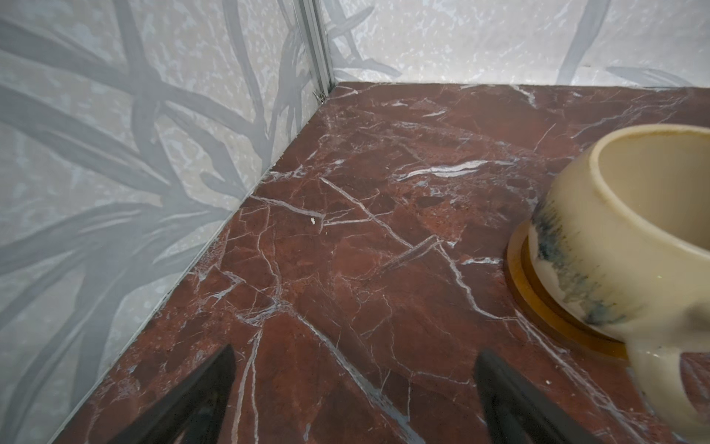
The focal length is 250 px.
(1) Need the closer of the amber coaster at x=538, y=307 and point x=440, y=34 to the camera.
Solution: The amber coaster at x=538, y=307
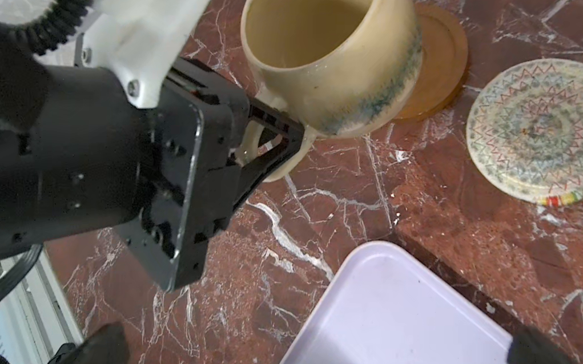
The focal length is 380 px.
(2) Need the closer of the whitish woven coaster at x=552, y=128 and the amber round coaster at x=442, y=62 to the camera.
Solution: The whitish woven coaster
